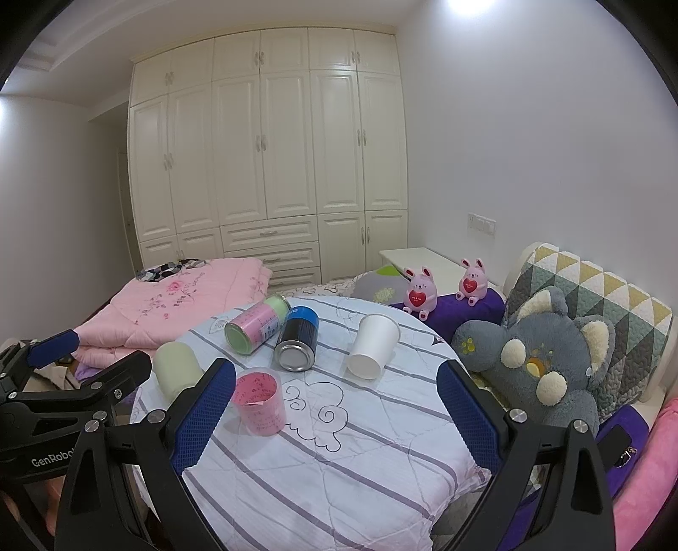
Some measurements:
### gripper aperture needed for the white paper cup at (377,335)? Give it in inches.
Approx. 2.3 inches

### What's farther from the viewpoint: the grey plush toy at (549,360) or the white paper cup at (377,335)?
The grey plush toy

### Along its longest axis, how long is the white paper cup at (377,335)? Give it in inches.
Approx. 4.1 inches

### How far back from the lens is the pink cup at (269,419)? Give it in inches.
Approx. 10.6 inches

